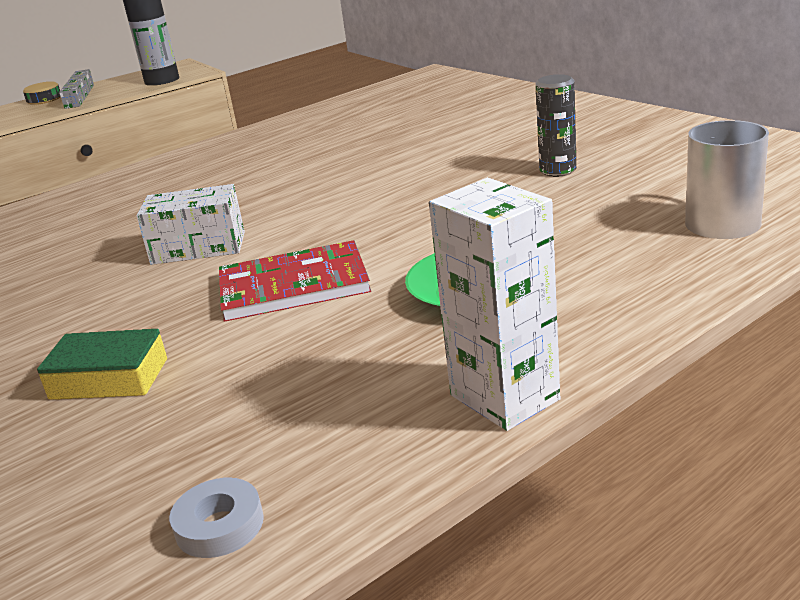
[request] Is the mug near [726, 178] in front of the box near [498, 299], as seen from the camera?
[reply] No.
[request] Is the sponge near [103, 364] in front of point [703, 97], as seen from the camera?
[reply] Yes.
[request] Is point [229, 501] in front of point [38, 275], as seen from the camera?
[reply] Yes.
[request] Is point [244, 188] in front of point [81, 353], as seen from the camera?
[reply] No.
[request] Estimate how far from the lens point [571, 412] is. A rough figure will do. Reply in plain English.
[reply] About 79 cm.
[request] Say the depth of point [85, 520]. A rough figure will do. Reply in plain English.
[reply] Its depth is about 74 cm.
